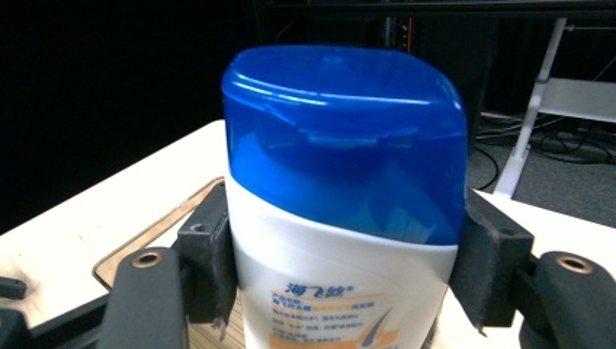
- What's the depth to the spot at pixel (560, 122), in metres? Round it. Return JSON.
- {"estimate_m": 1.51}
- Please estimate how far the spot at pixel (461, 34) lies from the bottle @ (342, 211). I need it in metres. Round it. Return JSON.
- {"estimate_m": 1.31}
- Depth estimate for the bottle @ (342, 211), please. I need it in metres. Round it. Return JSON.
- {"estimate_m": 0.06}
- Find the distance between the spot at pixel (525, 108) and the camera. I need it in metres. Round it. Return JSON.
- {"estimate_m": 1.67}
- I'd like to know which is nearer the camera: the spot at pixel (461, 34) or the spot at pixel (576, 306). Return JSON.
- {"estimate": "spot at pixel (576, 306)"}
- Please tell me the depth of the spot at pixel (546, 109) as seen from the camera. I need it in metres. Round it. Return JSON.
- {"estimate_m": 1.25}
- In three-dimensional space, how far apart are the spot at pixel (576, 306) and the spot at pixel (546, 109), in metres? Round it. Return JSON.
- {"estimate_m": 1.53}
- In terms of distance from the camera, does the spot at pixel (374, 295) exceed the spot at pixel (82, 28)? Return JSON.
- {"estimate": false}
